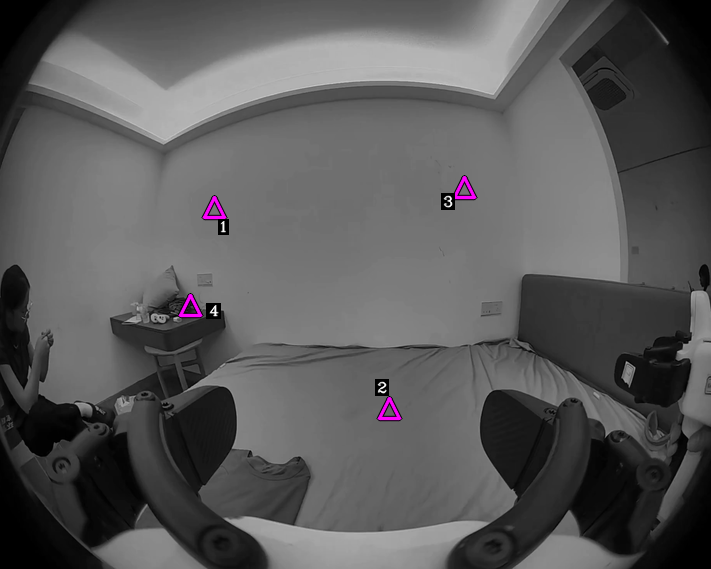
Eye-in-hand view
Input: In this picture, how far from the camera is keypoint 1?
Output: 150 cm
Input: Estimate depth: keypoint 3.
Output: 131 cm
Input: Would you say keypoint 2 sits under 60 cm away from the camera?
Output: no
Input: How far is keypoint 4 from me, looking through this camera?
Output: 151 cm
